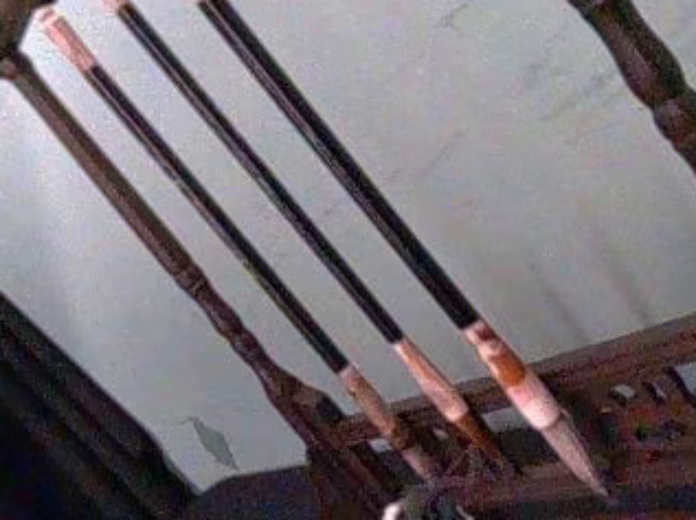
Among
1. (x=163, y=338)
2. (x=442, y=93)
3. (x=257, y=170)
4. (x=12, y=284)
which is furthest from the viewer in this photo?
(x=12, y=284)

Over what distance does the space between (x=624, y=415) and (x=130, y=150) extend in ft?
1.446

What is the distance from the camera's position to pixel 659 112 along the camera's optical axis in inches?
8.43

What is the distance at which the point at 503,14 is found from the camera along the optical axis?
36.6 centimetres

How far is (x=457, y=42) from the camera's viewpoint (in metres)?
0.389

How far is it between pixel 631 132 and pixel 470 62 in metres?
0.078

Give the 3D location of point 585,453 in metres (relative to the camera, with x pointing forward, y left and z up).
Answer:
(0.293, -0.082, -0.067)

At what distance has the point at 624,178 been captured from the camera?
1.245ft

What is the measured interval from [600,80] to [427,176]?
11.9 centimetres

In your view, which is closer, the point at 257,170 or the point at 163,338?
the point at 257,170

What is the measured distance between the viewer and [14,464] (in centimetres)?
98.6

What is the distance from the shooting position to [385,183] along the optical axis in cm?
47.6

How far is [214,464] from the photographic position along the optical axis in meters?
0.950

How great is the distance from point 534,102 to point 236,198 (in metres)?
0.251

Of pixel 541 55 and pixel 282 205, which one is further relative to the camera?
pixel 541 55

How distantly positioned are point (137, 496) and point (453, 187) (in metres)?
0.714

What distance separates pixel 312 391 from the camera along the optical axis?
0.413m

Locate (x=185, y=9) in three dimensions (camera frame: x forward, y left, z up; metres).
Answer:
(0.474, 0.087, 0.134)

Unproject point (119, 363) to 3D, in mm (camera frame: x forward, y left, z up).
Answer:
(924, 243, -111)

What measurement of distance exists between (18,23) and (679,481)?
317 millimetres

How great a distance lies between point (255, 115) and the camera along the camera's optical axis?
1.655 feet

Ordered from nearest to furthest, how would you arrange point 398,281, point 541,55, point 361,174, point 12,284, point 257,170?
1. point 361,174
2. point 257,170
3. point 541,55
4. point 398,281
5. point 12,284
